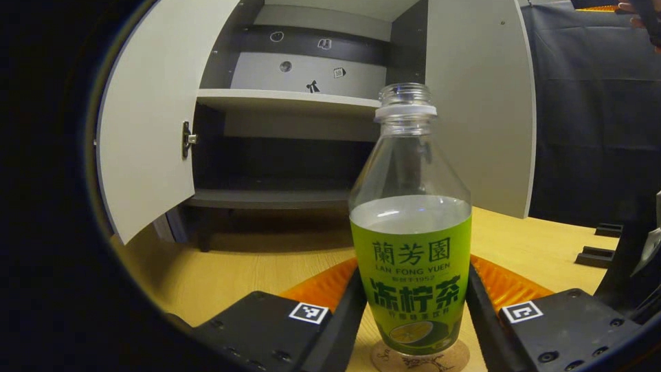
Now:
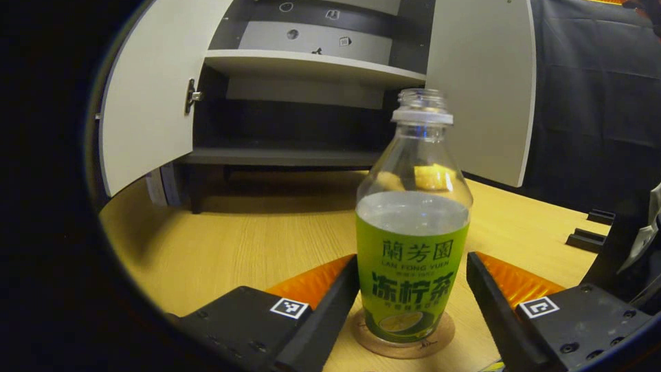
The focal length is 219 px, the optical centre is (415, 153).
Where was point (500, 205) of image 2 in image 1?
[508, 229]
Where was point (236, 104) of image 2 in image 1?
[234, 142]
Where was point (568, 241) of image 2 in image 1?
[577, 260]
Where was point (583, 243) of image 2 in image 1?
[592, 261]
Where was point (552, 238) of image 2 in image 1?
[561, 259]
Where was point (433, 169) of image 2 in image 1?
moved
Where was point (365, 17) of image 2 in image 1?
[357, 45]
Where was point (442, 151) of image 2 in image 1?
moved
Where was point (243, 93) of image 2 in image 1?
[241, 130]
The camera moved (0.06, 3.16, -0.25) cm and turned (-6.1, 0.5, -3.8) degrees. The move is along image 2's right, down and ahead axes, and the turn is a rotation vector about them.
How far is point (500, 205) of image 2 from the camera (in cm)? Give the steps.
Same point in image 1: (508, 229)
Lens distortion: too large to triangulate
Estimated depth ~ 56.1 cm
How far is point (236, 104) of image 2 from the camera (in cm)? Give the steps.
Same point in image 1: (234, 142)
Lens distortion: too large to triangulate
Estimated depth ~ 43.1 cm
